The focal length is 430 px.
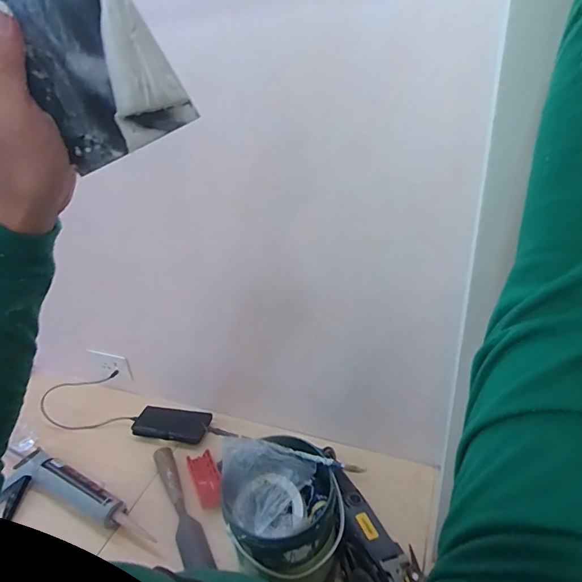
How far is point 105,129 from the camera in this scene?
0.310 m

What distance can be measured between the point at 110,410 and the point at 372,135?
0.888m

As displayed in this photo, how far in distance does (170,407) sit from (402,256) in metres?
0.682

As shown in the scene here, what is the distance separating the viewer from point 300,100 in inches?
26.45

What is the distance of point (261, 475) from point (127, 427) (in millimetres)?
469

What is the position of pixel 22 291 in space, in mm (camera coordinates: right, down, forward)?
(-202, 1, 326)

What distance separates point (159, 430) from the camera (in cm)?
97.0

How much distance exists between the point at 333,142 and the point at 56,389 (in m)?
0.849

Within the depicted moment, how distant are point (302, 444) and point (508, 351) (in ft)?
1.630

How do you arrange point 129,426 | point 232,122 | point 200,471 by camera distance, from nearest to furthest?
1. point 232,122
2. point 200,471
3. point 129,426

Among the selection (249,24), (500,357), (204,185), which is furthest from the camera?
(204,185)

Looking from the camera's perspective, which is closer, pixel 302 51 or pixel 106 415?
pixel 302 51

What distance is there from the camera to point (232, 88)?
2.209ft

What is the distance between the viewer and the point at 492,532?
18.5 centimetres

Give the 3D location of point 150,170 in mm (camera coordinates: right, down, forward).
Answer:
(-241, -207, 742)

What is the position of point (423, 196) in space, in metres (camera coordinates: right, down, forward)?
(0.203, -0.145, 0.659)

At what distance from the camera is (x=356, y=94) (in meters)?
0.639

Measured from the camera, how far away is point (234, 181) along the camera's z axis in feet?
2.514

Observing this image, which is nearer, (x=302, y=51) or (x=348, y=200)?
(x=302, y=51)

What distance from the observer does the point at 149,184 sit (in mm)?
762

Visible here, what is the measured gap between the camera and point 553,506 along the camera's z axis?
177mm

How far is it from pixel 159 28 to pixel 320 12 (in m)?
0.243

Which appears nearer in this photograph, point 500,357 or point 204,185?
point 500,357
